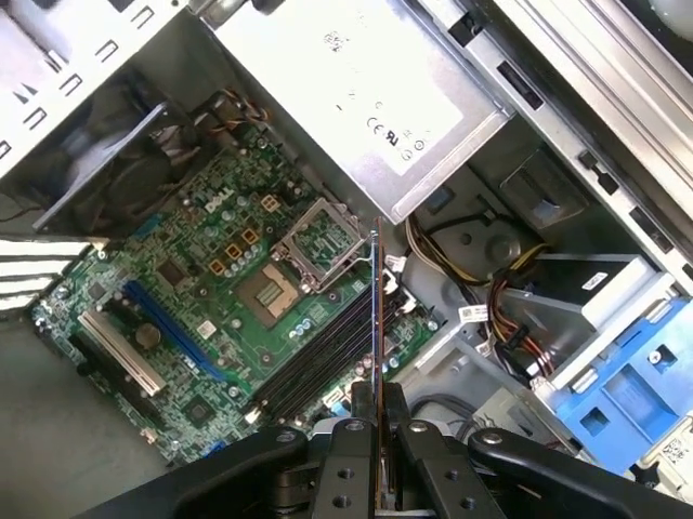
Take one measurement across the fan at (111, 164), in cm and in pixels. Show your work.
Actual size ≈ 9.0 cm
Edge pixels: (41, 232), (172, 107)
Size in pixels = √((172 - 41)² + (232 - 107)²) = 181 px
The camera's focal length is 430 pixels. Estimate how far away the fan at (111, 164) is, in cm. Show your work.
Depth = focal length · actual size / size in pixels = 430 · 9.0 / 181 = 21.4 cm
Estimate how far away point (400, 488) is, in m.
0.110
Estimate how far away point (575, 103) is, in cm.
19.2
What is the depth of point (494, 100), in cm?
20.6
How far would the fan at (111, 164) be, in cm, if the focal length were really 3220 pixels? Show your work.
Depth = focal length · actual size / size in pixels = 3220 · 9.0 / 181 = 160.1 cm
